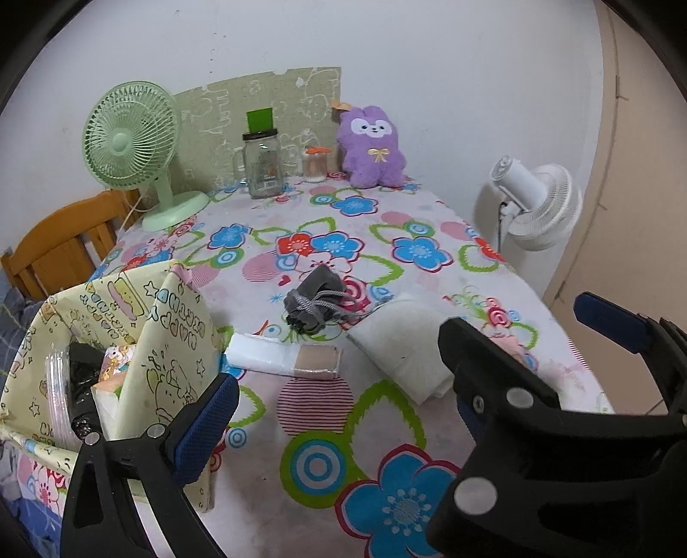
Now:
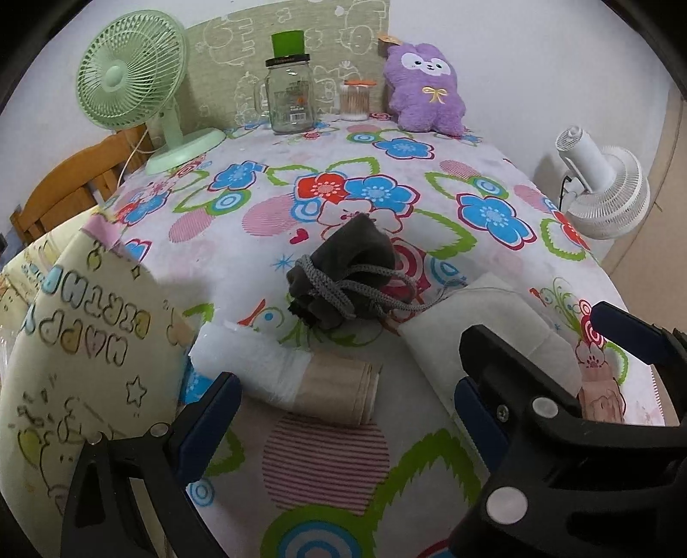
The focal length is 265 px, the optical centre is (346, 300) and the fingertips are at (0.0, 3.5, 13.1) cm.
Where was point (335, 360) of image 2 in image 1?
[315, 347]
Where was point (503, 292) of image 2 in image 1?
[413, 298]
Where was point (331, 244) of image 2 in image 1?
[306, 282]
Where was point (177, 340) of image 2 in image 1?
[216, 345]
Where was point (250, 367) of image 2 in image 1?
[264, 356]
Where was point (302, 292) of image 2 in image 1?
[294, 309]
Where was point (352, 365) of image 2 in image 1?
[324, 348]
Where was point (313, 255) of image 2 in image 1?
[297, 289]
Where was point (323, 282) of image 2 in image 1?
[305, 302]
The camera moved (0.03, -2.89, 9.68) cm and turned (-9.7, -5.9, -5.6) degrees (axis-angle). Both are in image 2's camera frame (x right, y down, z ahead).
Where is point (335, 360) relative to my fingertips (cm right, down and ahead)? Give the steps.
Same point in image 1: (315, 347)
Lens distortion: small
Corrected for the turn = (315, 347) rotated by (9.7, 5.9, 5.6) degrees = (341, 300)
Parallax in y = 300 - 360 = -60 px
Pixels from centre = 300 - 300 = 0 px
Depth = (focal length * move down - pixels from centre * move ahead) / parallax = (265 * (-2.89) - 0 * 9.68) / (-60) = (-765.85 - 0) / (-60) = -765.85 / (-60) = 12.8 cm
Right of the camera = (x - centre x) * depth / focal length = (335 - 346) * 12.8 / 265 = -0.5 cm
Down from the camera = (y - centre y) * depth / focal length = (360 - 300) * 12.8 / 265 = 2.9 cm
Offset = (right, down, depth) - fingertips = (-0.5, 2.9, 12.8) - (0.0, 3.5, 13.1) = (-0.5, -0.6, -0.3) cm
Between the fingers? yes
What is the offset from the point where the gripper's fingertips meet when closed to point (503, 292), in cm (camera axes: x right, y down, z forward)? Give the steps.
Same point in image 1: (413, 298)
Lens distortion: too large to triangulate
Depth: about 12.6 cm
Right of the camera: about 8.6 cm
Down from the camera: about -0.4 cm
Offset = (right, down, depth) - fingertips = (8.6, -0.4, 12.6) - (0.0, 3.5, 13.1) = (8.6, -3.9, -0.5) cm
Between the fingers? no
